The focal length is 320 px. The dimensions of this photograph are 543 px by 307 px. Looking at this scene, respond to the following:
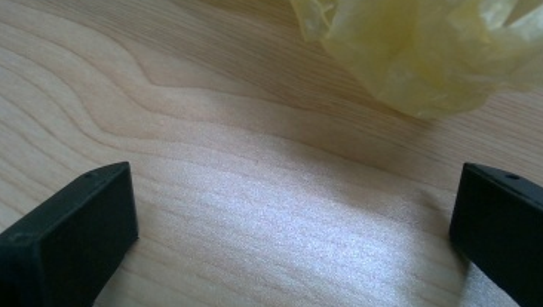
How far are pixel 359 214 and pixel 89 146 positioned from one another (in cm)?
9.3

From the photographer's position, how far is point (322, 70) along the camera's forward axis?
127 mm

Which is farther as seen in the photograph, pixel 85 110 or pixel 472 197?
pixel 85 110

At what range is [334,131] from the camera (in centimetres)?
11.5

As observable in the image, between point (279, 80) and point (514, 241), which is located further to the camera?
point (279, 80)

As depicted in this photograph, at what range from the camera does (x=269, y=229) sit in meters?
0.10

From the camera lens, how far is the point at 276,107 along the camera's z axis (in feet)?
0.39

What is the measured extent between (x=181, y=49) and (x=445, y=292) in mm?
125

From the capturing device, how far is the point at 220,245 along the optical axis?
0.315ft

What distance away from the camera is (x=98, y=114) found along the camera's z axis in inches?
4.53

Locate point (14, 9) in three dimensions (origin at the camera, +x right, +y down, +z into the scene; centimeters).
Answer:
(-11.3, -6.4, 13.9)

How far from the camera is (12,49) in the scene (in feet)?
0.42

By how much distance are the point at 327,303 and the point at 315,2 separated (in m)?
0.08

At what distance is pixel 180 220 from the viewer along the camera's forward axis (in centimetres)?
9.9

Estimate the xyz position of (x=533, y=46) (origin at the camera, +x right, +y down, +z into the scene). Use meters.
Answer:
(0.053, -0.022, 0.066)

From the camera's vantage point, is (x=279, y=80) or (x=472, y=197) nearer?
(x=472, y=197)

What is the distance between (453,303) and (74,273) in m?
0.10

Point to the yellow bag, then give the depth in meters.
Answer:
(438,37), 0.073 meters
